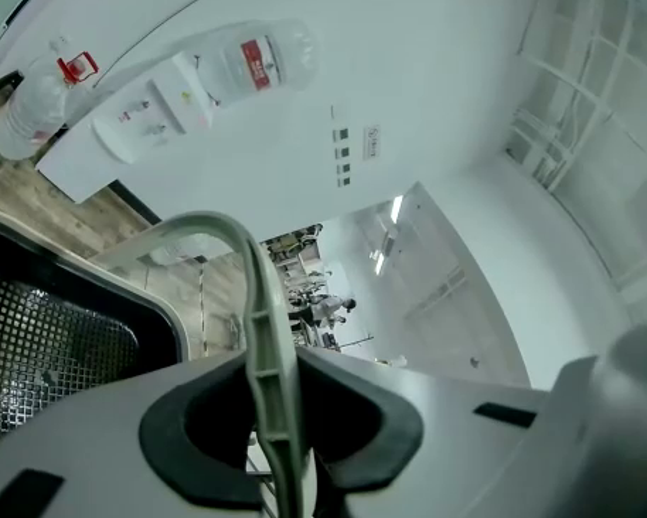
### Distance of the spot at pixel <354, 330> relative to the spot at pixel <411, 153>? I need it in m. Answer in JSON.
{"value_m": 4.07}

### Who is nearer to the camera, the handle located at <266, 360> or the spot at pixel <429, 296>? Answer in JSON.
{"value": "handle located at <266, 360>"}

